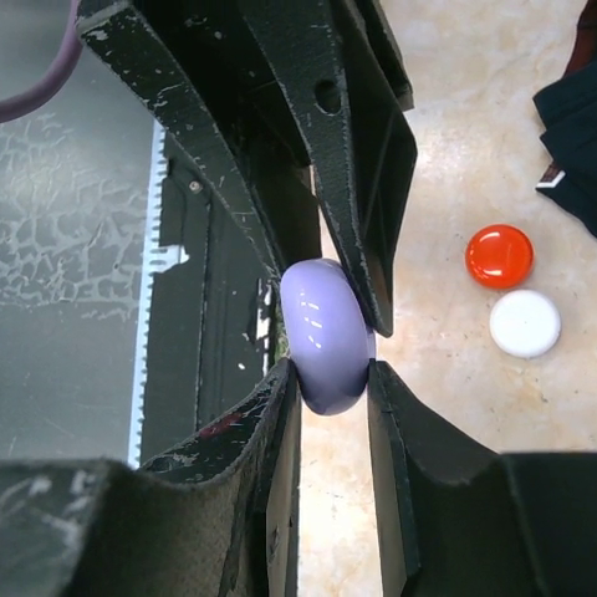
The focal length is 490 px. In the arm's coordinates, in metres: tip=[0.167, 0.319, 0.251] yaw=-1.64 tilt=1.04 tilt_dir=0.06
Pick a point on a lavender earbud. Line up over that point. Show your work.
Lavender earbud: at (330, 336)
Spot straight below the gripper: (338, 368)
Gap right in the image ≈ 0.002 m
Gap up in the image ≈ 0.008 m
Image right, in the arm's axes = (cos(yaw), sin(yaw)) = (cos(-1.64), sin(-1.64)) = (-0.069, -0.998)
Image up, in the arm's axes = (-sin(yaw), cos(yaw)) = (0.998, -0.069)
Move = gap right × image right + gap up × image up = 0.002 × (-0.069, -0.998) + 0.008 × (0.998, -0.069) = (0.008, -0.003) m
New position = tip + move = (0.167, 0.319) + (0.008, -0.003) = (0.175, 0.316) m
Distance to move = √(0.008² + (-0.003)²) = 0.009 m
Lined up to begin with (within 0.02 m)? 0.009 < 0.02, so yes
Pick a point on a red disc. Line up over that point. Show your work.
Red disc: at (498, 258)
Spot straight below the gripper: (338, 368)
Gap right in the image ≈ 0.069 m
Gap up in the image ≈ 0.084 m
Image right, in the arm's axes = (cos(yaw), sin(yaw)) = (cos(-1.64), sin(-1.64)) = (-0.069, -0.998)
Image up, in the arm's axes = (-sin(yaw), cos(yaw)) = (0.998, -0.069)
Move = gap right × image right + gap up × image up = 0.069 × (-0.069, -0.998) + 0.084 × (0.998, -0.069) = (0.079, -0.075) m
New position = tip + move = (0.167, 0.319) + (0.079, -0.075) = (0.246, 0.244) m
Distance to move = √(0.079² + (-0.075)²) = 0.109 m
Lined up to begin with (within 0.02 m)? 0.109 ≥ 0.02, so no
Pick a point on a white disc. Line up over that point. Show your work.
White disc: at (526, 320)
Spot straight below the gripper: (338, 368)
Gap right in the image ≈ 0.088 m
Gap up in the image ≈ 0.037 m
Image right, in the arm's axes = (cos(yaw), sin(yaw)) = (cos(-1.64), sin(-1.64)) = (-0.069, -0.998)
Image up, in the arm's axes = (-sin(yaw), cos(yaw)) = (0.998, -0.069)
Move = gap right × image right + gap up × image up = 0.088 × (-0.069, -0.998) + 0.037 × (0.998, -0.069) = (0.031, -0.090) m
New position = tip + move = (0.167, 0.319) + (0.031, -0.090) = (0.198, 0.229) m
Distance to move = √(0.031² + (-0.090)²) = 0.095 m
Lined up to begin with (within 0.02 m)? 0.095 ≥ 0.02, so no
